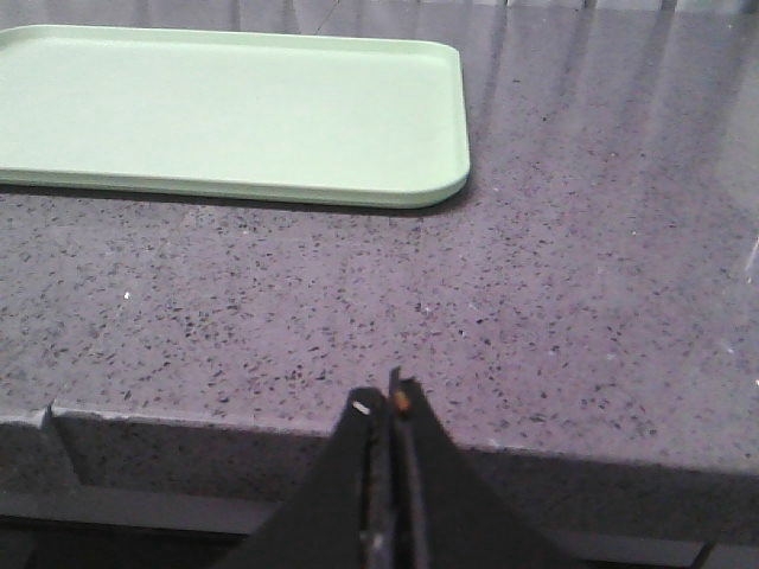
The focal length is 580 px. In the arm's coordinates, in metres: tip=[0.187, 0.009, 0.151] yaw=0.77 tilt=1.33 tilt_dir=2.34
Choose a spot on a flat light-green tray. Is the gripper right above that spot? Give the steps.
Flat light-green tray: at (227, 113)
Where the gripper would land: (392, 564)
Offset right in the image ≈ -0.098 m
Offset up in the image ≈ 0.282 m
Image right, in the arm's axes = (cos(yaw), sin(yaw)) = (cos(0.77), sin(0.77)) = (0.718, 0.696)
Image up, in the arm's axes = (-sin(yaw), cos(yaw)) = (-0.696, 0.718)
Move = offset right · image right + offset up · image up = -0.098 · (0.718, 0.696) + 0.282 · (-0.696, 0.718) = (-0.267, 0.134) m
Target = tip + move = (0.187, 0.009) + (-0.267, 0.134) = (-0.080, 0.143) m
Length of the move = √((-0.267)² + 0.134²) = 0.299 m
Lined up (within 0.02 m)? 0.299 ≥ 0.02, so no
